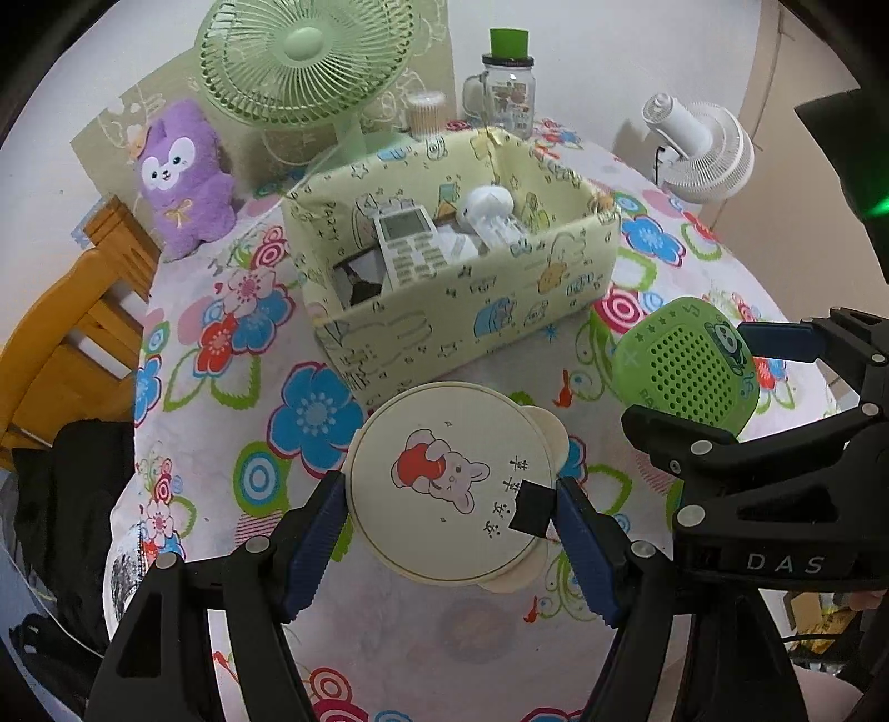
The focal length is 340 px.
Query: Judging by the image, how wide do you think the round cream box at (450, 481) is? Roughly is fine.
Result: about 6cm
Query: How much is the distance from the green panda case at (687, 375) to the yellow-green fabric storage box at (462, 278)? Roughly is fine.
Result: about 12cm
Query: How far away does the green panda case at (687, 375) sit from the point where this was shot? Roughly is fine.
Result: about 13cm
